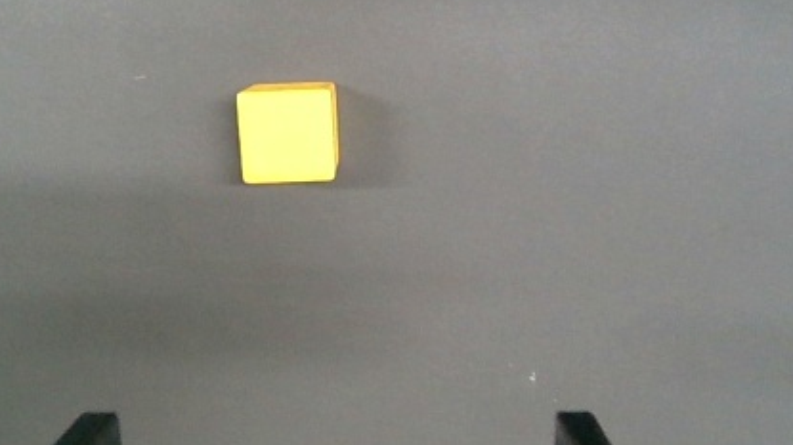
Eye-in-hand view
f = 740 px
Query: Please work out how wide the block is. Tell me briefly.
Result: My estimate is 5.2 centimetres.
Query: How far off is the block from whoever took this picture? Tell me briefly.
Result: The camera is 39.6 centimetres from the block.
